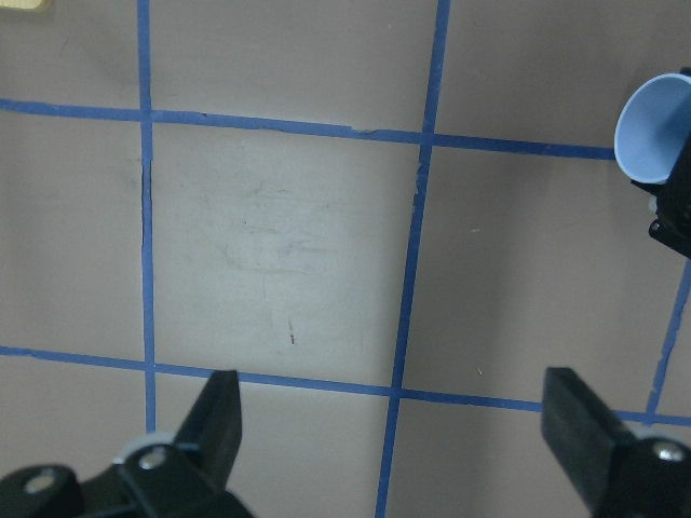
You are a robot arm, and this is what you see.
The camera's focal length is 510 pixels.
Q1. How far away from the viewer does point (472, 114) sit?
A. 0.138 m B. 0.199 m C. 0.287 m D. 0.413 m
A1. D. 0.413 m

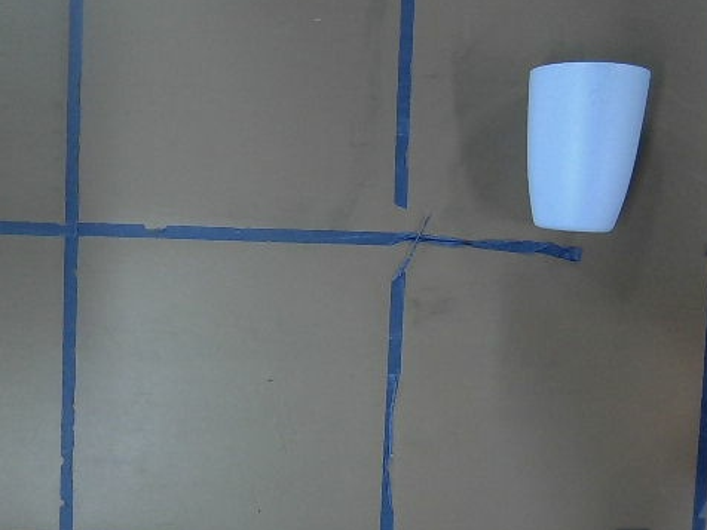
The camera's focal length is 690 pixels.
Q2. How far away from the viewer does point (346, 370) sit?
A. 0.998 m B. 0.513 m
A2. B. 0.513 m

